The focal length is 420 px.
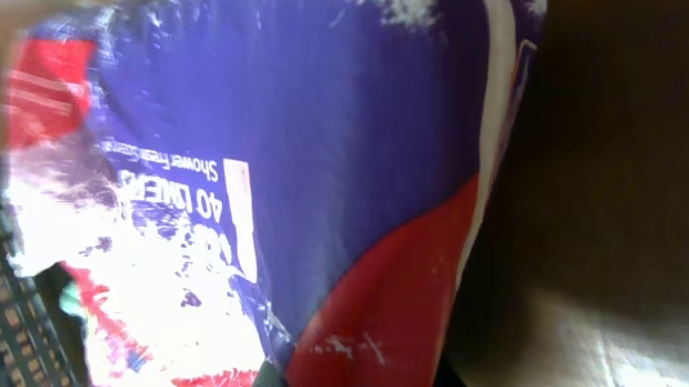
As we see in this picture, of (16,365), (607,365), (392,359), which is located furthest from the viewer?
(16,365)

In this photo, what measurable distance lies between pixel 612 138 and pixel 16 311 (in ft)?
2.00

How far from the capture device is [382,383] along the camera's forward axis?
0.200 feet

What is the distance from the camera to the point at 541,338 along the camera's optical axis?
9.1 cm

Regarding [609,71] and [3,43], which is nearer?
[609,71]

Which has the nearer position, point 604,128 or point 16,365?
point 604,128

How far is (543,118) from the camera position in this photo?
76 mm

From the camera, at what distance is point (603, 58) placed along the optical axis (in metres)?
0.07

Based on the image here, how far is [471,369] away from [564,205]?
0.05 m

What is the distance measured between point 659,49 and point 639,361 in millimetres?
56

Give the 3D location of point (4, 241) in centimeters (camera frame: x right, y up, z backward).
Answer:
(-38.8, -5.5, -47.2)

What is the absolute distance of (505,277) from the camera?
0.09m

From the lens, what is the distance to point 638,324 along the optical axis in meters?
0.08

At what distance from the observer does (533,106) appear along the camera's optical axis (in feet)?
0.25

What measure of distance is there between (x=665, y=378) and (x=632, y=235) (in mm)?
28

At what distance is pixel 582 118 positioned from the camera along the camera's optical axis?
0.234 ft

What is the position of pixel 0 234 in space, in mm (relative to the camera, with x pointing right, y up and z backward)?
(-390, -46, -469)

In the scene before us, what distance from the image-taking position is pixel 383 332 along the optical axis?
0.06m

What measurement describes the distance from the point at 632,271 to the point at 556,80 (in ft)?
0.12

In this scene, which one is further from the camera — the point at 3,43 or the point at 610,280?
the point at 3,43

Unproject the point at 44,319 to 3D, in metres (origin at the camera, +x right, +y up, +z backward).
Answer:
(-0.362, -0.152, -0.501)

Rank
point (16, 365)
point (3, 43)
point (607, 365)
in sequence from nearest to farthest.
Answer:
1. point (607, 365)
2. point (3, 43)
3. point (16, 365)
